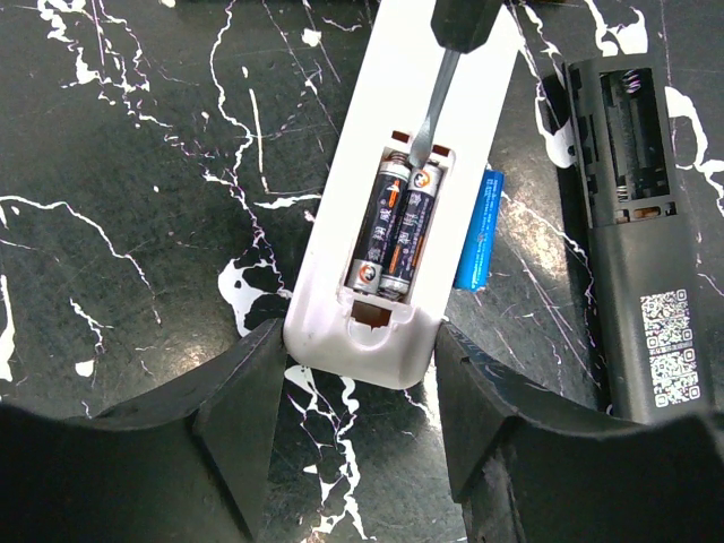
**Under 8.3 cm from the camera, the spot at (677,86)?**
no

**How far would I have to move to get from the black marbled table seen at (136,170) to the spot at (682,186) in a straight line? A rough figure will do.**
20 cm

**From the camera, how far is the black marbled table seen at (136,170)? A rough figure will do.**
15 cm

